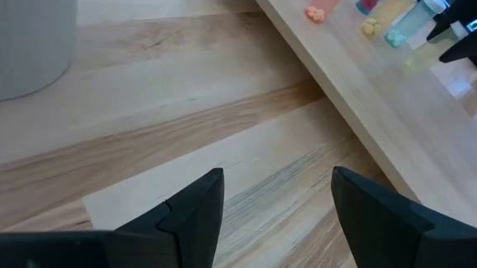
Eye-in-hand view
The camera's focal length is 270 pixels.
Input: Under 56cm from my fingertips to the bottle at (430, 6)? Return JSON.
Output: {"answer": true}
